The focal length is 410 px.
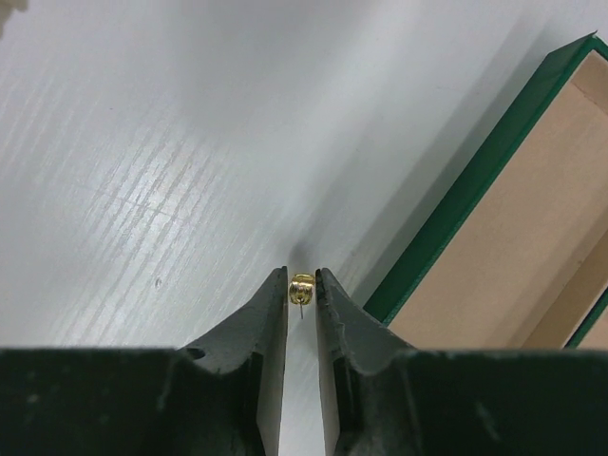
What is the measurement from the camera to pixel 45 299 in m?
0.154

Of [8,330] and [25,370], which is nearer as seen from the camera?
[25,370]

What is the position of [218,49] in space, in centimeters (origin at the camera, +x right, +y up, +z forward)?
(-3.1, 6.6, 15.1)

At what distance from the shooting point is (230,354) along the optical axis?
7.3 cm

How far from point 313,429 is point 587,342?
12.1 centimetres

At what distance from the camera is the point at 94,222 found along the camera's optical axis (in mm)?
153

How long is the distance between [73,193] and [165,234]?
36mm

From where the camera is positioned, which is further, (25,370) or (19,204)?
(19,204)

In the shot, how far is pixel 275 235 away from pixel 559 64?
0.398ft

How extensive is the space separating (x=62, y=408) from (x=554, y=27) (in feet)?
0.651

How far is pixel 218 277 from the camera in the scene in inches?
6.28

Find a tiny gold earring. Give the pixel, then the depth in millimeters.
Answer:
(301, 288), 155 millimeters

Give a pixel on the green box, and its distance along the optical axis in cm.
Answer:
(474, 190), 14.6 cm

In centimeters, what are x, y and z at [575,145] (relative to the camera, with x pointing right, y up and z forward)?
(10.9, 3.3, 16.3)

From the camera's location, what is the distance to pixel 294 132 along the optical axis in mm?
156

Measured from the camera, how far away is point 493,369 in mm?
33

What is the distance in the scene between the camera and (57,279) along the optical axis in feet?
0.506

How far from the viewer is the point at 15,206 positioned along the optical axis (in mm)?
150

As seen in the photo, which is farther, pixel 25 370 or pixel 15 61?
pixel 15 61
